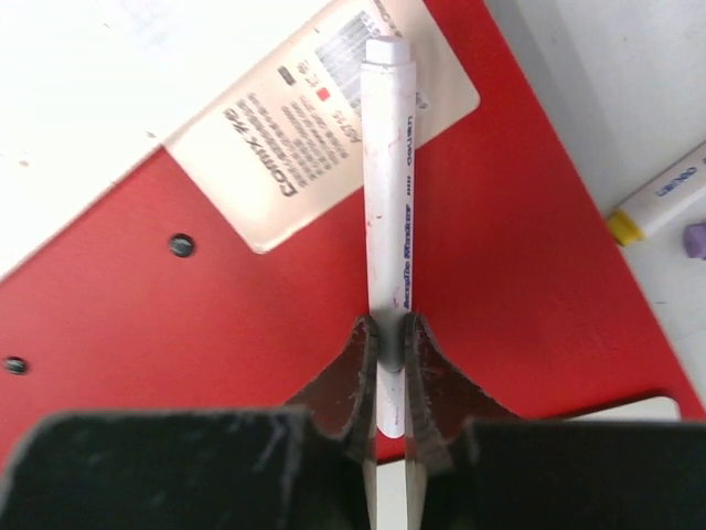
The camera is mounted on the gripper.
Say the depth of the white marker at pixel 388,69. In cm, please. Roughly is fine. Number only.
11
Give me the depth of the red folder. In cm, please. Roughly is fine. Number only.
16
